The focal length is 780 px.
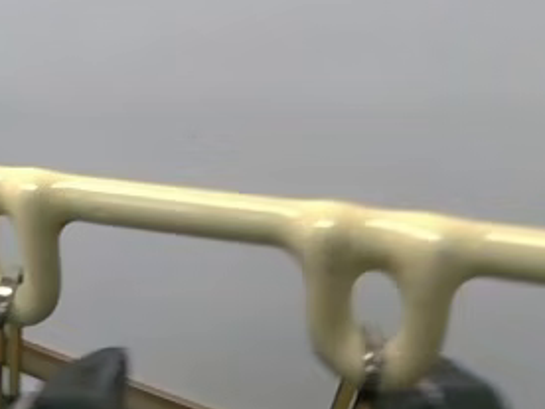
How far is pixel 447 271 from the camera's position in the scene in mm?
83

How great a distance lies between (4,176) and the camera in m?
0.093

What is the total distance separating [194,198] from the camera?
9.6 cm

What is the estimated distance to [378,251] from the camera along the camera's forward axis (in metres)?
0.084

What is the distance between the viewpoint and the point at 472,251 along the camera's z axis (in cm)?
8.4

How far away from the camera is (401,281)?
0.084 meters

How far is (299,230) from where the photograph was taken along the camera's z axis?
0.084 meters

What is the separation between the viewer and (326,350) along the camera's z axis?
0.088 m

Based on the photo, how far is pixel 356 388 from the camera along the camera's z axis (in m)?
0.087
